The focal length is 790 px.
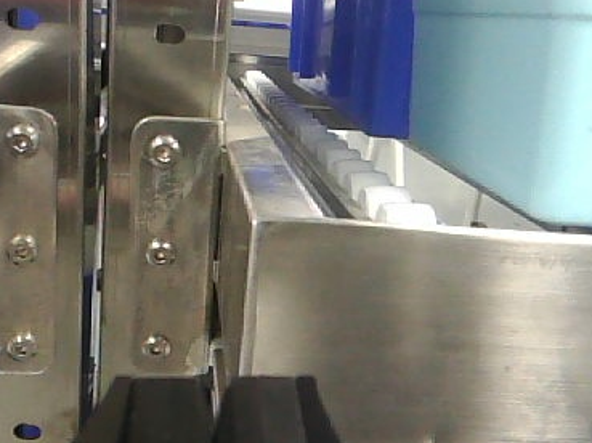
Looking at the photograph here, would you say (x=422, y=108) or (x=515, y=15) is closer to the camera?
(x=515, y=15)

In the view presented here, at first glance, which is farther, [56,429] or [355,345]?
[56,429]

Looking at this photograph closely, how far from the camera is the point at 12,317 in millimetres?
349

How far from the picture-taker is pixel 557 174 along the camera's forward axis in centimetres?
33.1

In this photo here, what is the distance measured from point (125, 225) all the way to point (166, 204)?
0.022 metres

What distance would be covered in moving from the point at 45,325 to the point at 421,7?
0.312m

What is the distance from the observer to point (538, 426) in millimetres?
249

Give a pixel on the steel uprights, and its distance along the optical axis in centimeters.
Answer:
(172,93), 32.8 centimeters

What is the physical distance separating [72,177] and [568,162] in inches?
7.92

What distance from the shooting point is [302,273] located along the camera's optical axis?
0.228 m

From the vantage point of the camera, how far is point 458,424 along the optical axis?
0.243 meters

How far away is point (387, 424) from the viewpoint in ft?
0.789

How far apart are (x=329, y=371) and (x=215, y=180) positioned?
13.0 cm

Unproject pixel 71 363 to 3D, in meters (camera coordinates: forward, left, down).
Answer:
(0.370, 0.107, 0.068)

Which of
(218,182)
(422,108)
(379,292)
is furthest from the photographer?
(422,108)

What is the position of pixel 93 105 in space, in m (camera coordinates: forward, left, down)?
(0.324, 0.084, -0.049)

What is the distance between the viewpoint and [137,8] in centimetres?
31.2

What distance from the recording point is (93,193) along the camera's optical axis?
1.117ft

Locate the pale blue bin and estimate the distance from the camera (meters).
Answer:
[571, 31], 0.328 meters
